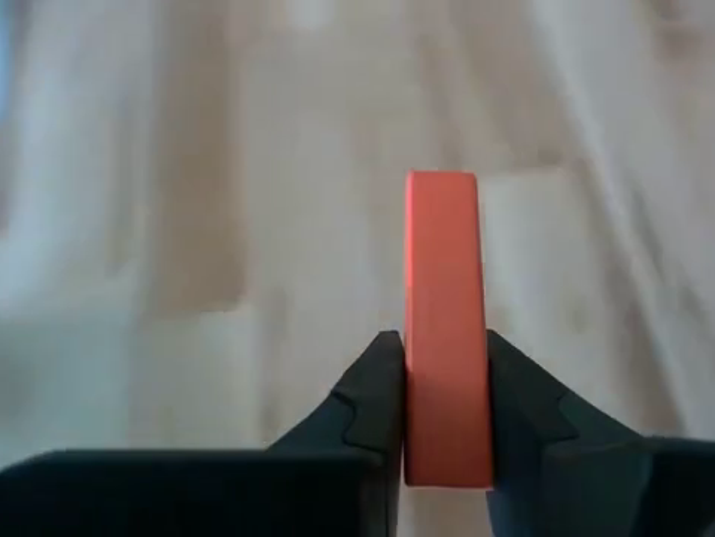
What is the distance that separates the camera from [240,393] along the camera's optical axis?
0.163 metres

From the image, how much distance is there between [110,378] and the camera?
172mm

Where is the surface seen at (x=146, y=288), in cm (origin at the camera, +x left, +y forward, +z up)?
(7.7, 18.2, -0.7)

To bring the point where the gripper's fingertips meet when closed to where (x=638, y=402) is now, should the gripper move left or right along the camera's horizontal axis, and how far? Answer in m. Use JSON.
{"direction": "right", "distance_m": 0.069}

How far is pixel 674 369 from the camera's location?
0.144 m

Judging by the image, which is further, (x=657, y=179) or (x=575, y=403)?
(x=657, y=179)

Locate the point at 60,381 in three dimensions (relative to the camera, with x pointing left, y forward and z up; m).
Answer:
(0.103, 0.174, -0.039)

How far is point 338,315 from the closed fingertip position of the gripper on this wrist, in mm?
64

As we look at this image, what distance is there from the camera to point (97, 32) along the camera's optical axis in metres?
0.231

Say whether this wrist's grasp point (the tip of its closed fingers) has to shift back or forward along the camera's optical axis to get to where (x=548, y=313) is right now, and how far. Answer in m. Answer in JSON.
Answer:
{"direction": "forward", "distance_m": 0.048}

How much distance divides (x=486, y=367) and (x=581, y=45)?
0.168 meters

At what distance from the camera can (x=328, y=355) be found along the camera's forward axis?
0.163 metres

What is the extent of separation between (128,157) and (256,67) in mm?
65

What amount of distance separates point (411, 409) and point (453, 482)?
0.013 meters

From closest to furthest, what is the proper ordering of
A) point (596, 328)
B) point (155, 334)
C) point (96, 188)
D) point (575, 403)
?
point (575, 403) < point (596, 328) < point (155, 334) < point (96, 188)

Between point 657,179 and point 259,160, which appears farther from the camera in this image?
point 259,160

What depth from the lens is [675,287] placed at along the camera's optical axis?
0.502ft

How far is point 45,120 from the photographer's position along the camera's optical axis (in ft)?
0.712

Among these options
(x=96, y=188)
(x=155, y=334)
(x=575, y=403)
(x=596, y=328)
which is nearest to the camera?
(x=575, y=403)

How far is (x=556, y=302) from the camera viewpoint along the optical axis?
15.8 centimetres

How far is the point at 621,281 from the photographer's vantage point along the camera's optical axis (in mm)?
157

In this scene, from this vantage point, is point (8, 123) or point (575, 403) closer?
point (575, 403)

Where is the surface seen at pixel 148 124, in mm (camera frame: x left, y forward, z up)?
(87, 208, 60)

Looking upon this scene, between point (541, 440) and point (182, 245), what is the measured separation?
156 mm

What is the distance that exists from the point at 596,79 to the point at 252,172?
0.464ft

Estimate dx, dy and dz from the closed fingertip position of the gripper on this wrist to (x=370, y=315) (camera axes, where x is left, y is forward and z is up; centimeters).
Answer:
(1.4, 5.7, 0.4)

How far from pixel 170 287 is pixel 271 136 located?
0.232ft
